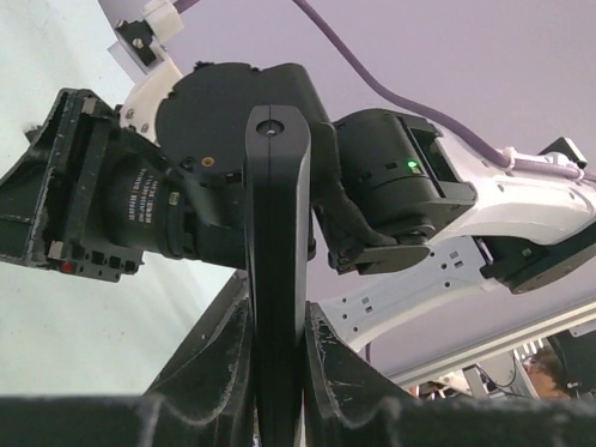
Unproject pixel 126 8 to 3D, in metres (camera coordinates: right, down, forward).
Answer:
(-0.296, -0.368, 0.802)

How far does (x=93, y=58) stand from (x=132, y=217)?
0.480 m

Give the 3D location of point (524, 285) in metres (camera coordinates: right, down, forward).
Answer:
(0.206, 0.057, 0.427)

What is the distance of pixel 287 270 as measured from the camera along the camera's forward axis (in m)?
0.098

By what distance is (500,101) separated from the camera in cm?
77.3

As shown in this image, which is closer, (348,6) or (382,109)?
(382,109)

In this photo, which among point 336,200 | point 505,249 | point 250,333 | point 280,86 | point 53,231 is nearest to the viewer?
point 250,333

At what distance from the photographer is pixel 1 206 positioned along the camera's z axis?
25.9 centimetres

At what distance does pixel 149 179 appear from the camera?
0.250 m

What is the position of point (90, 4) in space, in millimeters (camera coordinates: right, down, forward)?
(-313, -329, 700)

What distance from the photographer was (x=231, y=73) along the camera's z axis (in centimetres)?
18.9

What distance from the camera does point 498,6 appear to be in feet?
2.441

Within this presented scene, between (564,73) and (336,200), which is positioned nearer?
(336,200)

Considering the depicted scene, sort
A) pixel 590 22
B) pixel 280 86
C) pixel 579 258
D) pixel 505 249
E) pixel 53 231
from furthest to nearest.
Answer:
pixel 590 22
pixel 505 249
pixel 579 258
pixel 53 231
pixel 280 86

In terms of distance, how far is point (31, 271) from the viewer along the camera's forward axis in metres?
0.350

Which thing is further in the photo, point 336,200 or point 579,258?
point 579,258

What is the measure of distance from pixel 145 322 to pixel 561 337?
2.810 feet

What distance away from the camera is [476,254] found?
0.447 meters

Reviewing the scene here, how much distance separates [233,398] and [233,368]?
1.5cm

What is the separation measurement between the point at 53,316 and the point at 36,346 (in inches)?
1.25

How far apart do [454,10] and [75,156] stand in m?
0.689

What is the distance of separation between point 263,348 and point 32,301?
11.77 inches

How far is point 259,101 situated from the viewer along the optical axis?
18.2 cm
